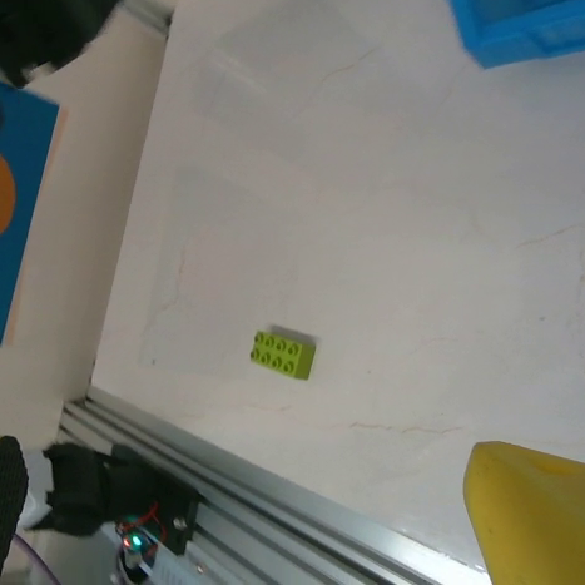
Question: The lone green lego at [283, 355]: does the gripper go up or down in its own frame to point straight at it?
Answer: It's down.

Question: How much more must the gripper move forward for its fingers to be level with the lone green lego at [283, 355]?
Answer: Around 30.9 centimeters forward.

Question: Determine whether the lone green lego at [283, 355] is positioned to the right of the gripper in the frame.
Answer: yes

